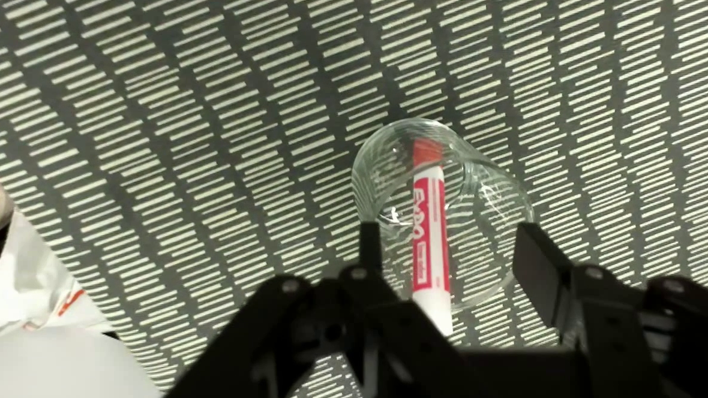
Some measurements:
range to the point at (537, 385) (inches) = 3
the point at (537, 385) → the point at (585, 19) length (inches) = 10
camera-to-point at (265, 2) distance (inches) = 9
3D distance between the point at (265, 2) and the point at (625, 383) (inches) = 9
